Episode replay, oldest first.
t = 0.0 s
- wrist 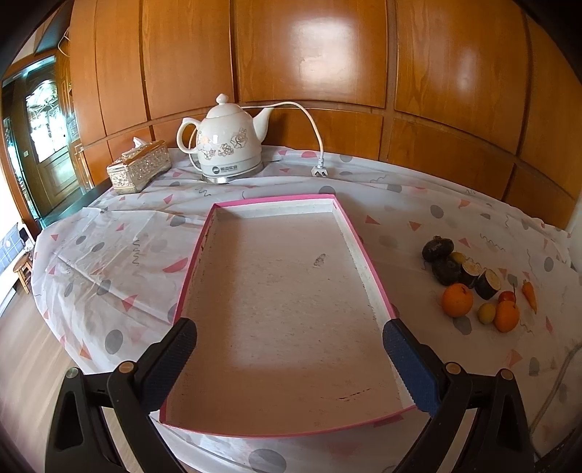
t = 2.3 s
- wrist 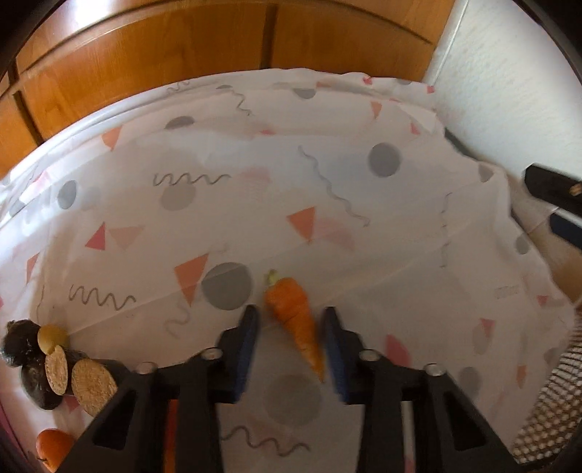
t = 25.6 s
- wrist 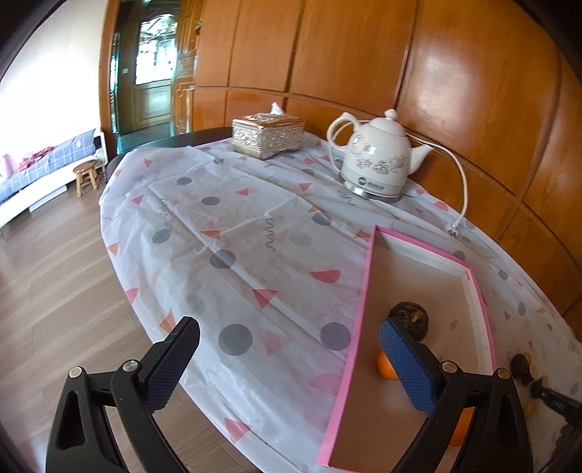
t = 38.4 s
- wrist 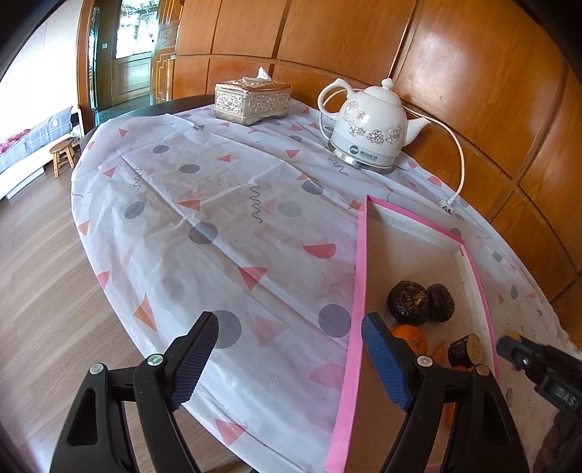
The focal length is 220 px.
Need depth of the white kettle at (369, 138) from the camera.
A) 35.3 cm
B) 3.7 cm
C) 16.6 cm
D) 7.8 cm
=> A
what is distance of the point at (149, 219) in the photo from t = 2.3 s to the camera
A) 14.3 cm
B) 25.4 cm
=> A
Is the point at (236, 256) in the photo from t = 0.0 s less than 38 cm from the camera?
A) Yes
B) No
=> A
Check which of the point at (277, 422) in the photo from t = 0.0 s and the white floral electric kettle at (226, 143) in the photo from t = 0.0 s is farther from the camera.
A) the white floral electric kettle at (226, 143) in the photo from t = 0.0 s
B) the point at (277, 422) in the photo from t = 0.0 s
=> A
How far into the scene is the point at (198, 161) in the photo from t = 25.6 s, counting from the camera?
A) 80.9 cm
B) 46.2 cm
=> B
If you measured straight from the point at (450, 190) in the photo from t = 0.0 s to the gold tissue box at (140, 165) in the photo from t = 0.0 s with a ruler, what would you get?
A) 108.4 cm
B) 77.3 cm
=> B
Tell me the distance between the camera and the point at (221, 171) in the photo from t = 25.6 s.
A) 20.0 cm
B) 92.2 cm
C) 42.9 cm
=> C
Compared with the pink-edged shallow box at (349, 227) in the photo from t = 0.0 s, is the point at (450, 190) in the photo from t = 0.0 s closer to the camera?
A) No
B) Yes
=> A
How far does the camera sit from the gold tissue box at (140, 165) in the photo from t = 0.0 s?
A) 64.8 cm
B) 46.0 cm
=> B
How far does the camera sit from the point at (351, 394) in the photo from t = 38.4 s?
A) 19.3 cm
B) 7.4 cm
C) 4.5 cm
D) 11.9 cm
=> D
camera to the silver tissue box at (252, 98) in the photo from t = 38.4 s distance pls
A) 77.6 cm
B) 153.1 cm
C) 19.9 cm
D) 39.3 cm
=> D
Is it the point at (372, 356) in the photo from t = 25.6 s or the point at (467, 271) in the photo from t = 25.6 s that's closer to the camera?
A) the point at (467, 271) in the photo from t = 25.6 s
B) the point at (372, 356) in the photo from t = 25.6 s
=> B
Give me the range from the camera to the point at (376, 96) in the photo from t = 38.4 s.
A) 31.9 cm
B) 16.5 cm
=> A
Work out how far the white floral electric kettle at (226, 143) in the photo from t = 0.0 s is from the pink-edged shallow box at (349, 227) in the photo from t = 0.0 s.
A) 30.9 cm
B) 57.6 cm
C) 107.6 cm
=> A
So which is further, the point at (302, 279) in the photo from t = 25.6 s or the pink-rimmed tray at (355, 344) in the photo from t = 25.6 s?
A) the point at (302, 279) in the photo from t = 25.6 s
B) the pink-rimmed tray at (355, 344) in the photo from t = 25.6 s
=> A
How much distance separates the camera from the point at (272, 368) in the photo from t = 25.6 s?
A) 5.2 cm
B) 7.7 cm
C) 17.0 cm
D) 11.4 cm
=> C
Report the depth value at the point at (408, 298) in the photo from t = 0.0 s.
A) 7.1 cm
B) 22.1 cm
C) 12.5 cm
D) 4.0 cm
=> B
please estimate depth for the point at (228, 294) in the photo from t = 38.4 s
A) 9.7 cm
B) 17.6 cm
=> B
